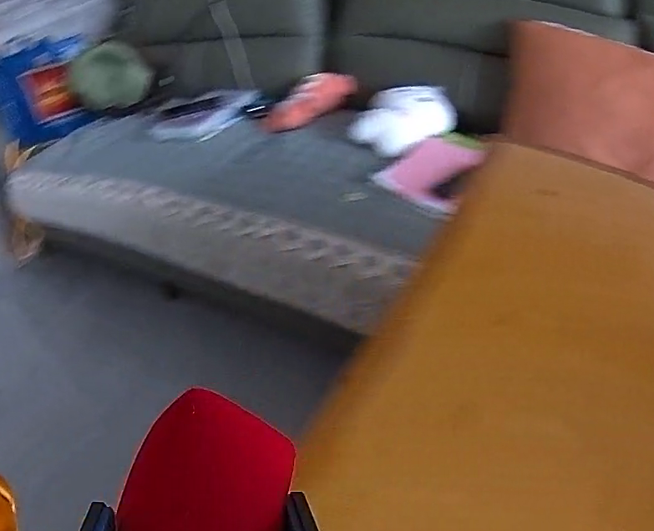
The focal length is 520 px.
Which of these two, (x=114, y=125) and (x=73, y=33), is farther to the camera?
(x=73, y=33)

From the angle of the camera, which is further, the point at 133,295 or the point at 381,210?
the point at 133,295

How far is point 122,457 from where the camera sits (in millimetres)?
1009

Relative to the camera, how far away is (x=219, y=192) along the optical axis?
38.88 inches

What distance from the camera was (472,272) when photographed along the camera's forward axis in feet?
1.178

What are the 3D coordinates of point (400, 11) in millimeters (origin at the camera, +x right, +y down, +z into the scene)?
(210, -624, 1144)

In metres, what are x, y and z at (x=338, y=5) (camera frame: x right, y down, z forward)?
(0.071, -0.697, 1.255)

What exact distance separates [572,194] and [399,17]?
0.891 metres

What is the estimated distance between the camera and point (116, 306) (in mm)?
1412

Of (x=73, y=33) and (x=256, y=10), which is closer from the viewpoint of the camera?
(x=256, y=10)

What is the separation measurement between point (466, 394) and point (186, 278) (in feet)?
3.088

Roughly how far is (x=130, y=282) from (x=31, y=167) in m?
0.474

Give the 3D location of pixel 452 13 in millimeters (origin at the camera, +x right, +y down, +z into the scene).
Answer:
(319, -593, 1079)

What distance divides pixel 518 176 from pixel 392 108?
64.1 cm

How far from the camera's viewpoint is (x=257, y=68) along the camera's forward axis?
1.351m

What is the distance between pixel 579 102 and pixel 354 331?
63.4 cm

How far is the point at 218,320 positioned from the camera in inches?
51.92

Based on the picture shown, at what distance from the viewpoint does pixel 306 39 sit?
129.0 centimetres

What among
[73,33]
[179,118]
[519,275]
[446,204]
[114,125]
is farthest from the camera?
[73,33]

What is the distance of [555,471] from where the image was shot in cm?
23.7

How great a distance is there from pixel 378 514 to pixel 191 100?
1.367 metres

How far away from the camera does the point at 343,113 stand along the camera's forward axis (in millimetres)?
1218

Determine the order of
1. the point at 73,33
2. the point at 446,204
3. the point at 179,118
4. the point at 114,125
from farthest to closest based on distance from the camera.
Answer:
the point at 73,33
the point at 114,125
the point at 179,118
the point at 446,204
